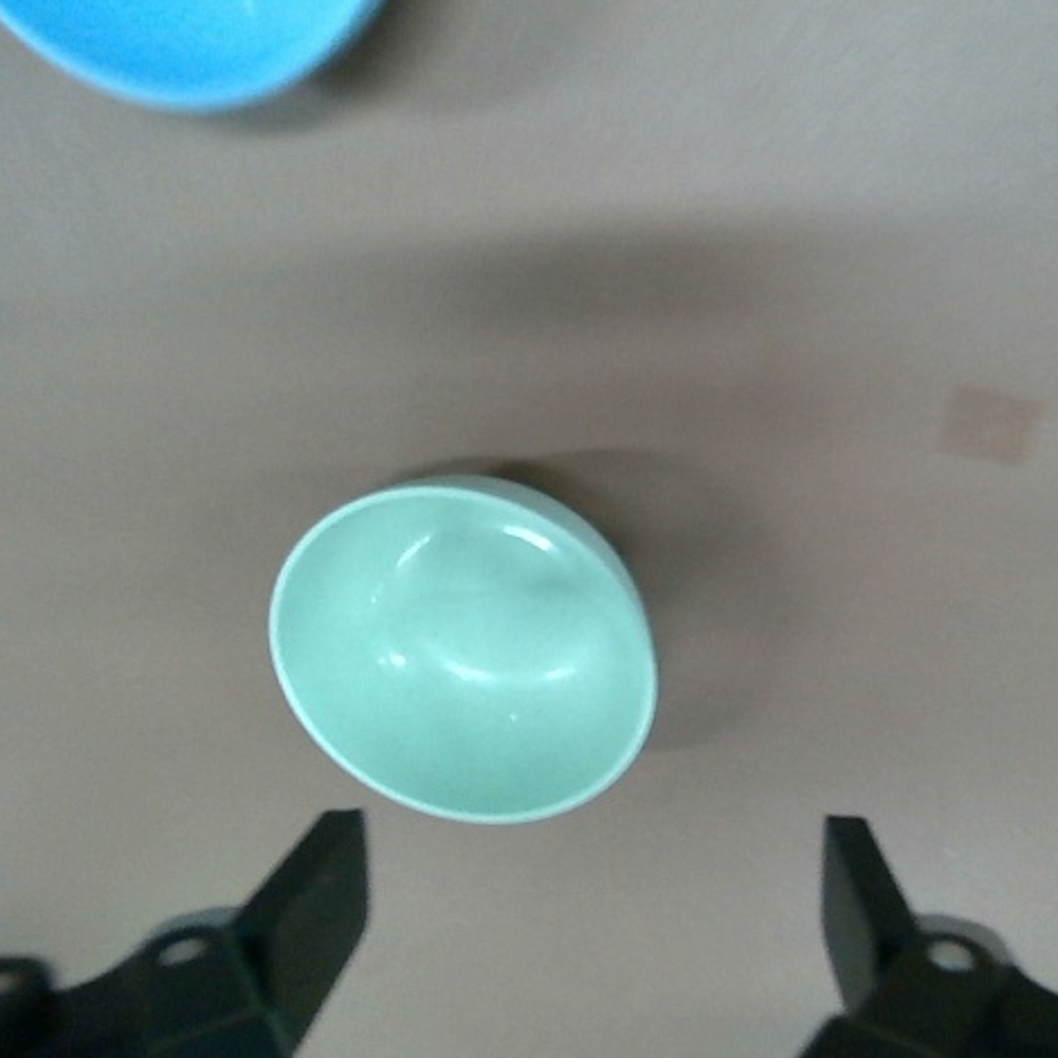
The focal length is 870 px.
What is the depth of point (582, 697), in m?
0.328
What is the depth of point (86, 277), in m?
0.313
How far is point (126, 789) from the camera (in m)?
0.417
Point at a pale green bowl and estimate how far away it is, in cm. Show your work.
Position in the image: (461, 643)
Opposite edges: (462, 477), (462, 818)
Apparent span = 818 - 477 = 341 px
True span ≈ 12.1 cm
Distance from the camera = focal length × true span / apparent span = 870 × 12.1 / 341 = 30.9 cm
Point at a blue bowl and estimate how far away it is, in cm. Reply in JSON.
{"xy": [187, 46], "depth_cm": 26.3}
